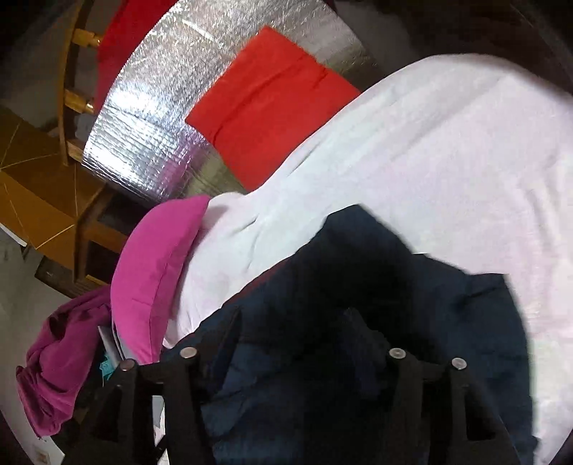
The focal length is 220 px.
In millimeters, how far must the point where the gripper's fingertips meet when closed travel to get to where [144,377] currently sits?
90

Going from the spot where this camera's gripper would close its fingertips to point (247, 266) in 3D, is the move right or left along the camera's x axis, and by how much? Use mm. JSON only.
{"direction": "left", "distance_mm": 75}

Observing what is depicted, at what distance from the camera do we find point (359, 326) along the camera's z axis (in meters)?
0.096

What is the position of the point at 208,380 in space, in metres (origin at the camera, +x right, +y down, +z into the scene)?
(-0.030, 0.047, 0.067)

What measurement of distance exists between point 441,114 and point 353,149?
5.82 inches

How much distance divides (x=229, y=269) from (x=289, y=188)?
0.619 ft

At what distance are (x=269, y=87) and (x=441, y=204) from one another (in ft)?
1.655

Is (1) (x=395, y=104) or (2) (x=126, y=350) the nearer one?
(1) (x=395, y=104)

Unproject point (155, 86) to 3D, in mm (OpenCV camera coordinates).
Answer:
(-424, -519, 448)

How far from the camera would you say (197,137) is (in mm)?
638

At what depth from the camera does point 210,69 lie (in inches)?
18.37

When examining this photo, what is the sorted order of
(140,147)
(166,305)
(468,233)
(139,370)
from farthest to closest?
(140,147) → (166,305) → (468,233) → (139,370)

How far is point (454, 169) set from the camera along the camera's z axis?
0.173 meters

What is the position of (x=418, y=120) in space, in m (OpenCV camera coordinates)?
(0.179, -0.182, 0.228)

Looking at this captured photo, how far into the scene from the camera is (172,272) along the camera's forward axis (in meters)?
0.408

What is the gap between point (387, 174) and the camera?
237mm

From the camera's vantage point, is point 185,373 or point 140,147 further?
point 140,147

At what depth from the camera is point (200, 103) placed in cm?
52.2

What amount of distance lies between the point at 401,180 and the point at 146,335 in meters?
0.533

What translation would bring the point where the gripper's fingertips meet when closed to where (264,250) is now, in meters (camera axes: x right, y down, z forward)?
(-0.042, -0.038, 0.228)

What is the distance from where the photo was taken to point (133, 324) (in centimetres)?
37.7

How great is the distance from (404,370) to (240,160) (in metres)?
0.564

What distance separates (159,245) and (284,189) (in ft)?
0.866

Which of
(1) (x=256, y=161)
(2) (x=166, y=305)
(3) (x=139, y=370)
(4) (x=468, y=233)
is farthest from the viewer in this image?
(1) (x=256, y=161)

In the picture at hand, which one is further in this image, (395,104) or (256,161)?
(256,161)

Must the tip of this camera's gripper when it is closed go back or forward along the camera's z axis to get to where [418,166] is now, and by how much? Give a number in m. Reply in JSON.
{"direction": "forward", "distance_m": 0.078}

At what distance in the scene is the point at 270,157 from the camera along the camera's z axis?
484 millimetres
